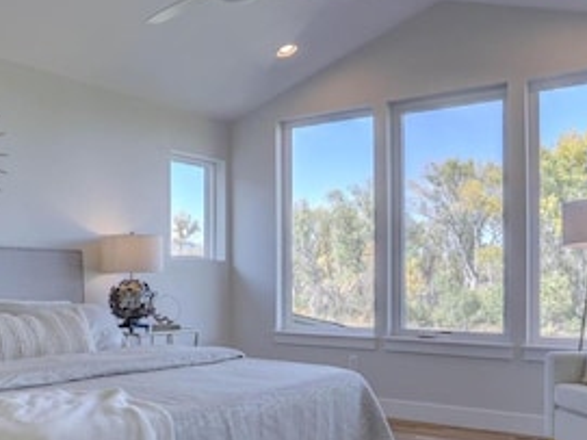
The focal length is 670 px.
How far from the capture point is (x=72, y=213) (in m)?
4.69

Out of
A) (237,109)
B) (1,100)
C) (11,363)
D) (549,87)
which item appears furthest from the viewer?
(237,109)

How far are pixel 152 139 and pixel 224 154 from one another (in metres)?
0.93

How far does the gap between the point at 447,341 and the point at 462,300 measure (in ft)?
1.05

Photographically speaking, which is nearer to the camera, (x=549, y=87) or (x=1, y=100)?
(x=1, y=100)

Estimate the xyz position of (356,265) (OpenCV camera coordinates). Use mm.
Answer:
(482, 392, 5620)

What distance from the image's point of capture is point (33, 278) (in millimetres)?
4286

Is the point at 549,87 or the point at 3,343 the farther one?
the point at 549,87

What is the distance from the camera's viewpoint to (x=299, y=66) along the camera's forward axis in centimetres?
569

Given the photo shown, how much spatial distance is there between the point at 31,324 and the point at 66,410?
139cm

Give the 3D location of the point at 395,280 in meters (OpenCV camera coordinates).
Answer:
(0.77, 0.50, 5.44)

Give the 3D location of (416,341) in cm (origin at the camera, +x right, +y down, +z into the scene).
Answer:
(91, 94, 523)

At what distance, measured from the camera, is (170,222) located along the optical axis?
559 centimetres

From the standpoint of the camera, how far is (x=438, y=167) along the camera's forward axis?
17.6ft

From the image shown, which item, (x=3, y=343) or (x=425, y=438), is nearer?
(x=3, y=343)

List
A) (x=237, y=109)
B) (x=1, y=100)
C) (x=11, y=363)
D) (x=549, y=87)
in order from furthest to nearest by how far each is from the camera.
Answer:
(x=237, y=109) > (x=549, y=87) > (x=1, y=100) > (x=11, y=363)

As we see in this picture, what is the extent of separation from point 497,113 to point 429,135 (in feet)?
1.58

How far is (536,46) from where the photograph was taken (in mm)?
5025

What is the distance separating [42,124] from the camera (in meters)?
4.53

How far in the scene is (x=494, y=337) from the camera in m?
4.99

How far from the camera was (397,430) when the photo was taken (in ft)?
15.7

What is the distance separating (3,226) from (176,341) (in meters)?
1.56

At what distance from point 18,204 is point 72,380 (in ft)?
6.37
